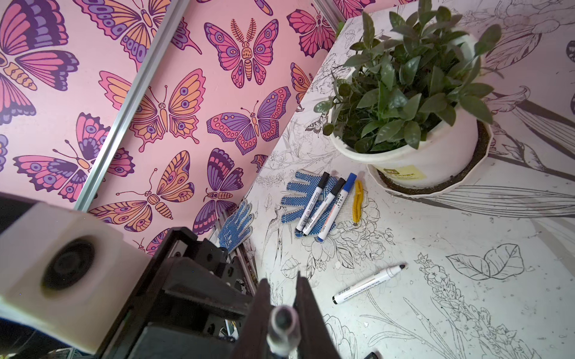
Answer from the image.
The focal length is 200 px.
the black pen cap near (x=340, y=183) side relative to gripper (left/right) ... right
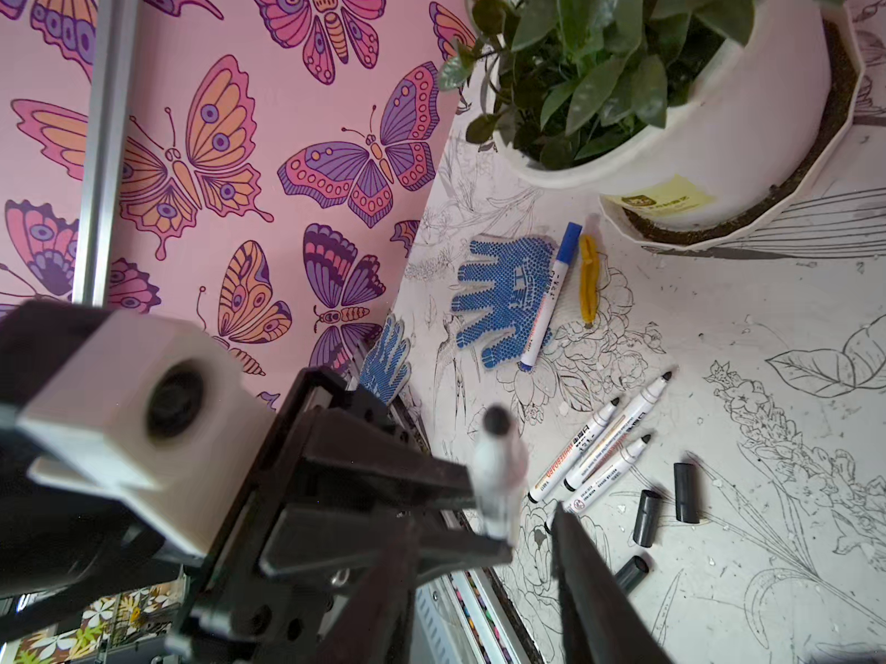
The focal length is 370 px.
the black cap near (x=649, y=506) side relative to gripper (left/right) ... right
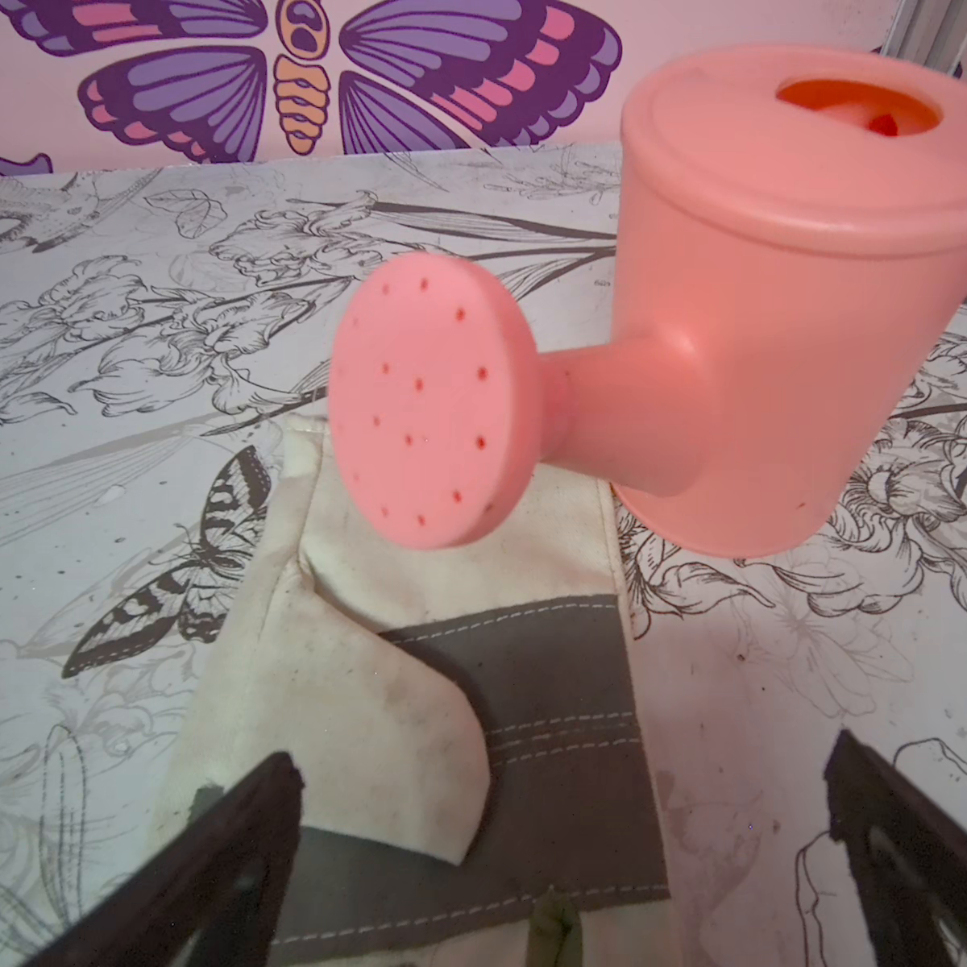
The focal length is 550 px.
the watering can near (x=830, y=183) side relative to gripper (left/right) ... right
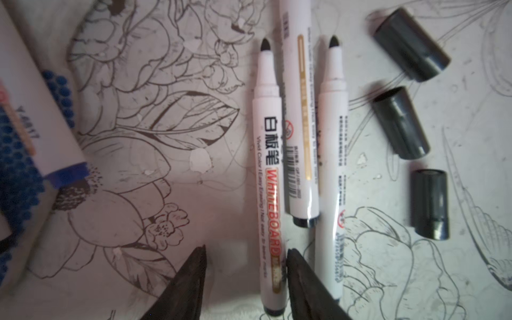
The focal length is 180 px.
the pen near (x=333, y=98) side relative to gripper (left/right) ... right
